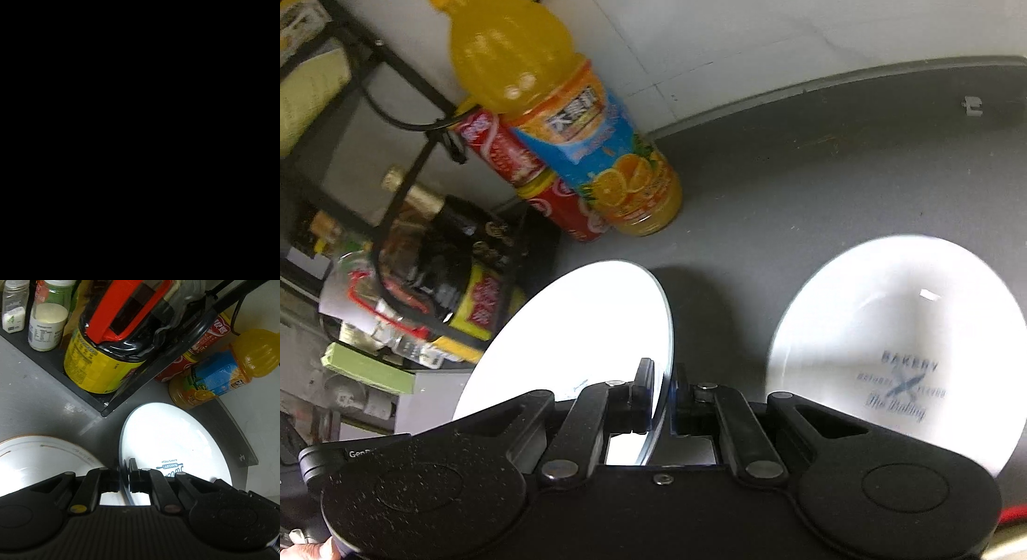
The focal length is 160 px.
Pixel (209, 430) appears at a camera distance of 38.3 centimetres.
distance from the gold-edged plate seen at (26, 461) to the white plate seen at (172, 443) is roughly 18.5 centimetres
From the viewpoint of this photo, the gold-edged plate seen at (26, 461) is 14.1 centimetres away.
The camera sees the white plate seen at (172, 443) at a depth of 21.4 centimetres.
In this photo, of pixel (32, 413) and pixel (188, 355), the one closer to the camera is pixel (32, 413).
